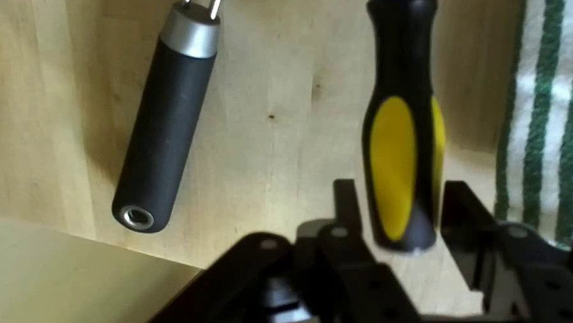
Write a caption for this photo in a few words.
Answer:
Robot gripper at a black and yellow handle
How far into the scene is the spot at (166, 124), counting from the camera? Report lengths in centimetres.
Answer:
23.0 centimetres.
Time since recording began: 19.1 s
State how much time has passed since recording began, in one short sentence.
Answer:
19.1 seconds have passed since recording began.
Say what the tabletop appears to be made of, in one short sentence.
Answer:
The tabletop appears to be made of light wood.
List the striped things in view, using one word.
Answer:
Cloth
